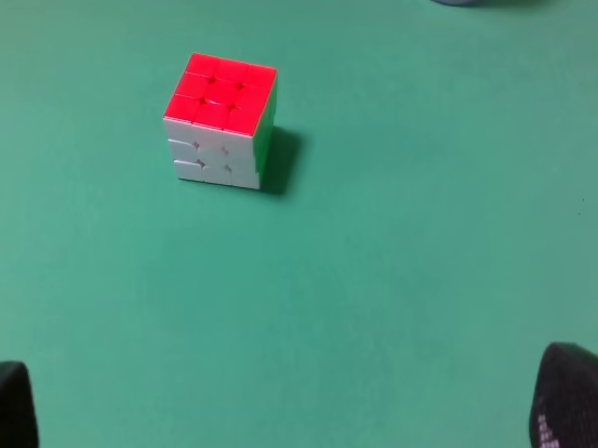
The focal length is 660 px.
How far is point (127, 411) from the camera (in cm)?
35.1
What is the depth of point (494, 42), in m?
0.487
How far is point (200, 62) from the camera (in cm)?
39.8
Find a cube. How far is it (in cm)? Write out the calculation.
Position in the image: (220, 113)
Edges: (207, 182), (229, 59)
Apparent size = sqrt((229 - 207)**2 + (182 - 59)**2) = 125 px
Actual size ~ 7.7 cm
Depth = focal length * actual size / apparent size = 660 * 7.7 / 125 = 40.7 cm
